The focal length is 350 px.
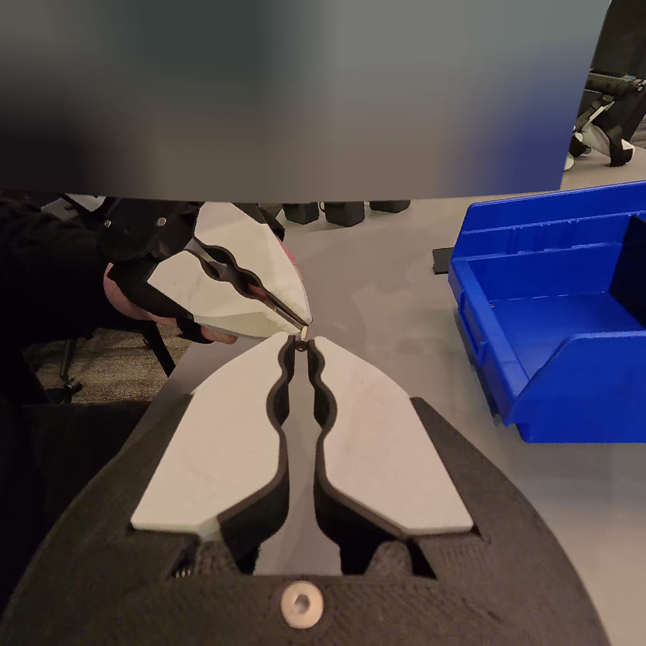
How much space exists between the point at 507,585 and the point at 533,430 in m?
0.211

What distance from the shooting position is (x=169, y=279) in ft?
0.614

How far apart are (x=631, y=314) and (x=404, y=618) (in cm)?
40.2

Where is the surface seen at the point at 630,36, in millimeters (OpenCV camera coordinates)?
(749, -692, 990)

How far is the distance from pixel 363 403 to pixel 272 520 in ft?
0.123

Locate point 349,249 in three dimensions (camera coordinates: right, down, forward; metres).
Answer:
(0.041, -0.113, 0.580)

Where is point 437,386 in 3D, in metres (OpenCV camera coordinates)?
(0.097, 0.056, 0.303)

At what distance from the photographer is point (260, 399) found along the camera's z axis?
9.2cm

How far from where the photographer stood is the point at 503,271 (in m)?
0.376

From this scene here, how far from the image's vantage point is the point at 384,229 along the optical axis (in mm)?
635

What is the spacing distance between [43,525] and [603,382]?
387mm

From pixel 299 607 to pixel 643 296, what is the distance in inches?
15.77

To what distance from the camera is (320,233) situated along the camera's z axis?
66.2 centimetres

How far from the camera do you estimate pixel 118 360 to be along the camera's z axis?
64.42 inches

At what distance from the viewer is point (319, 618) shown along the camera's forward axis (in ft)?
0.149

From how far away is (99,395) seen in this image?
144.1 cm

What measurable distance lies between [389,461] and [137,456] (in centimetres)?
5.6

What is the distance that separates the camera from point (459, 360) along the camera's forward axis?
1.069 feet
